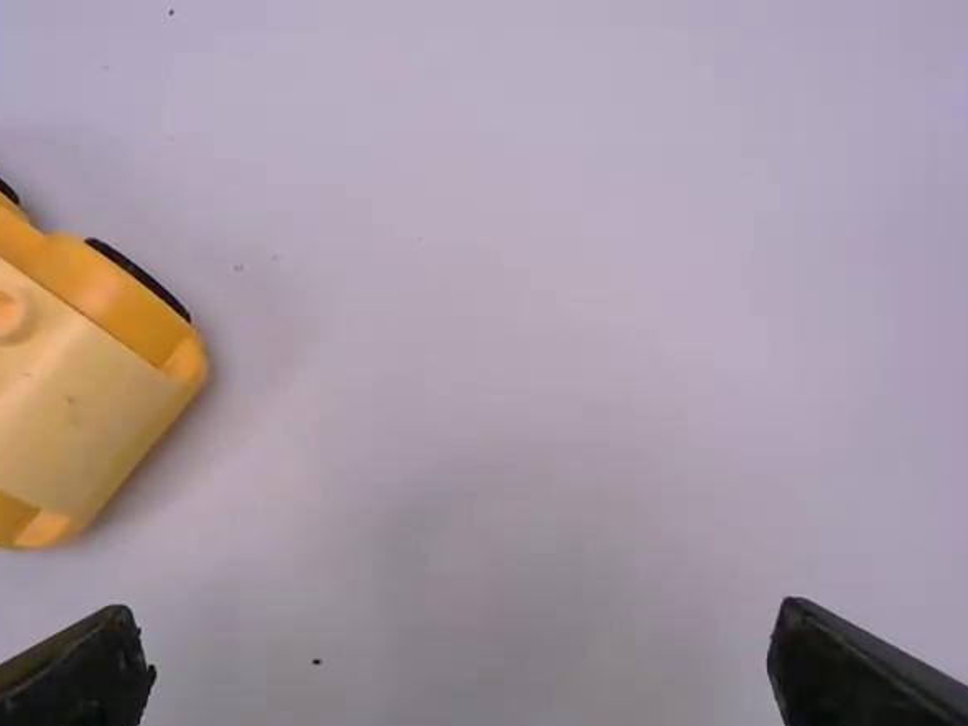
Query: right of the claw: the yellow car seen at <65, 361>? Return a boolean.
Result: false
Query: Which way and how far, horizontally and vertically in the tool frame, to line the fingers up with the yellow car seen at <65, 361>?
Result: left 70 mm / up 29 mm
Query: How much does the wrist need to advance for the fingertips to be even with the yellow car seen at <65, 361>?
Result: 36 mm
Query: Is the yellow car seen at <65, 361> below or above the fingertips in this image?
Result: above
